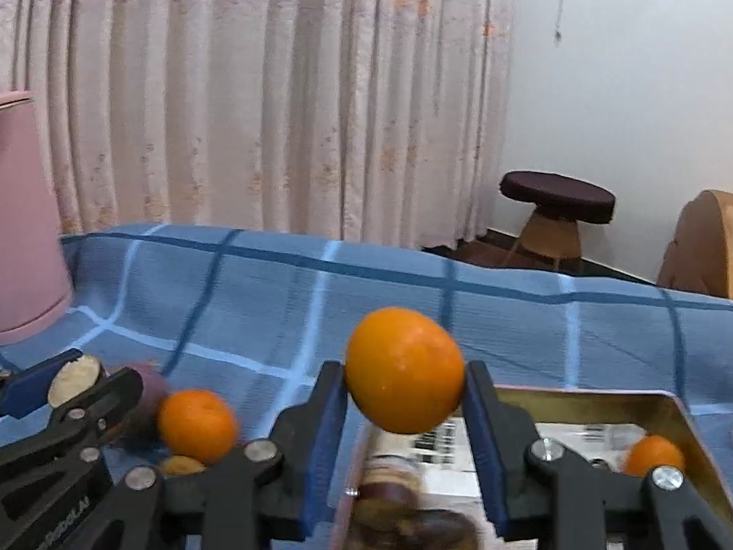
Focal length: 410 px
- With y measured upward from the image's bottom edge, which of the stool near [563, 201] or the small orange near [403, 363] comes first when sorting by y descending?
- the stool
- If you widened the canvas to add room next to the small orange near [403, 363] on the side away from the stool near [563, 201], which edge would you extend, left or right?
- left
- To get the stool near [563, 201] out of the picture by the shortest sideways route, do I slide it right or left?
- right
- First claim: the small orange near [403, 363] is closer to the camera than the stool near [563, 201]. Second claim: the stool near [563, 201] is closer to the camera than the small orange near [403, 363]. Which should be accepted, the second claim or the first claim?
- the first claim
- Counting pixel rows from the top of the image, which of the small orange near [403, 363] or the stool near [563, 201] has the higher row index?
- the small orange
